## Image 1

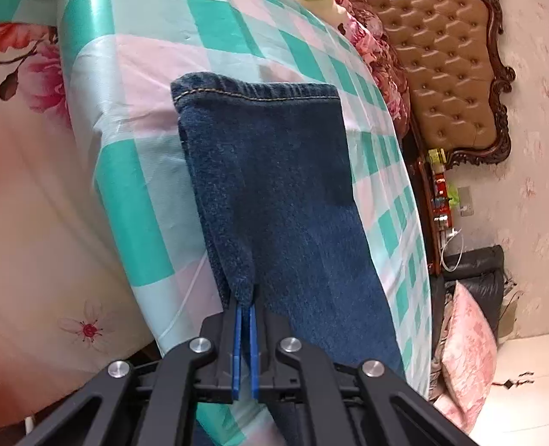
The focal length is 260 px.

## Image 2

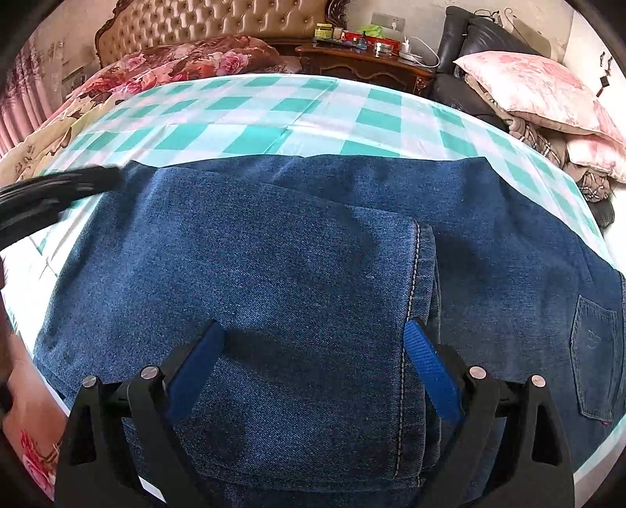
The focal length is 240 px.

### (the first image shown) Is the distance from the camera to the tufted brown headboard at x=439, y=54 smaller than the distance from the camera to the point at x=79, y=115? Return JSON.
{"result": false}

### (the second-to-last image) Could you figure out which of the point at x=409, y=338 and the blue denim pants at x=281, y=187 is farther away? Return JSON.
{"result": "point at x=409, y=338"}

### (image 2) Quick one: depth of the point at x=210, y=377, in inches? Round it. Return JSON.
{"result_in": 4}

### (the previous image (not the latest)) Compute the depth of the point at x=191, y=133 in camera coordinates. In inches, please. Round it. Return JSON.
{"result_in": 4}

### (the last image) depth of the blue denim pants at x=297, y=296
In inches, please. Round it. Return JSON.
{"result_in": 5}

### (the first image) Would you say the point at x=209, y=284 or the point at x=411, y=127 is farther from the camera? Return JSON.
{"result": "point at x=411, y=127"}

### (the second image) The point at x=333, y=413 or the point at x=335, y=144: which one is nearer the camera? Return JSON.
{"result": "point at x=333, y=413"}

